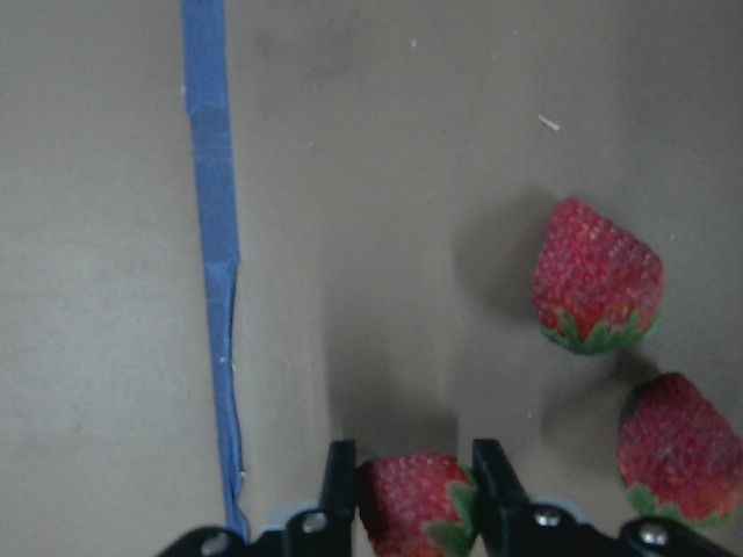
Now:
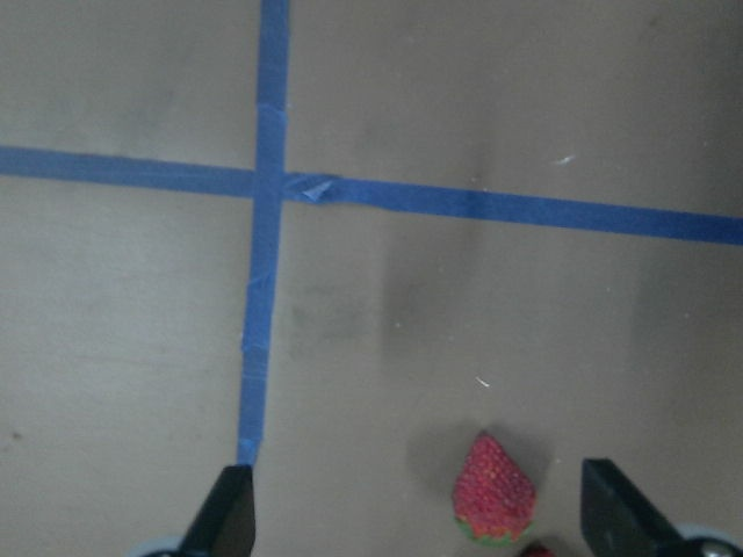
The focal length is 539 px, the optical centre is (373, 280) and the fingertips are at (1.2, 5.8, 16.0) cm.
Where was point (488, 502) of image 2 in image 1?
[594, 271]
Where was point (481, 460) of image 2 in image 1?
[568, 225]
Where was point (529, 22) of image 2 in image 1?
out of view
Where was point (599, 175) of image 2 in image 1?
out of view
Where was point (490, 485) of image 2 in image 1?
[592, 248]
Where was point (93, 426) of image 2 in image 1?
out of view
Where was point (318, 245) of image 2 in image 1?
out of view
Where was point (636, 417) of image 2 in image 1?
out of view
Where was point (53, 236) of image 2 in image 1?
out of view
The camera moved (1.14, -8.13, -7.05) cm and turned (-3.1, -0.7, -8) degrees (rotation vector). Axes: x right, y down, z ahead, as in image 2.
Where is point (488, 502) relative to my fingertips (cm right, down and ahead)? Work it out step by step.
Same point in image 1: (594, 271)
Lens distortion: small
With the camera's turn undone = (594, 271) rotated by (3.1, 0.7, 8) degrees = (603, 273)
Shift in y = 273 - 502 = -229 px
Pixels from centre = 273 - 280 = -7 px
Depth = (focal length · move down - pixels from centre · move ahead) / shift = (539 · (-8.13) - (-7) · (-7.05)) / (-229) = (-4382.07 - 49.35) / (-229) = -4431.42 / (-229) = 19.4 cm
Right of the camera = (x - centre x) · depth / focal length = (488 - 373) · 19.4 / 539 = 4.1 cm
Down from the camera = (y - centre y) · depth / focal length = (502 - 280) · 19.4 / 539 = 8.0 cm
Offset = (right, down, depth) - fingertips = (4.1, 8.0, 19.4) - (1.2, 5.8, 16.0) = (2.9, 2.2, 3.4) cm
If I closed now, would that point be between the fingertips? no
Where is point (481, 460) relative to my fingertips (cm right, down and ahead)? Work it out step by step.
Same point in image 1: (568, 225)
Lens distortion: small
With the camera's turn undone = (568, 225) rotated by (3.1, 0.7, 8) degrees = (584, 224)
Shift in y = 224 - 460 = -236 px
Pixels from centre = 224 - 280 = -56 px
Depth = (focal length · move down - pixels from centre · move ahead) / shift = (539 · (-8.13) - (-56) · (-7.05)) / (-236) = (-4382.07 - 394.8) / (-236) = -4776.87 / (-236) = 20.2 cm
Right of the camera = (x - centre x) · depth / focal length = (481 - 373) · 20.2 / 539 = 4.0 cm
Down from the camera = (y - centre y) · depth / focal length = (460 - 280) · 20.2 / 539 = 6.7 cm
Offset = (right, down, depth) - fingertips = (4.0, 6.7, 20.2) - (1.2, 5.8, 16.0) = (2.8, 0.9, 4.2) cm
If I closed now, would that point be between the fingertips? no
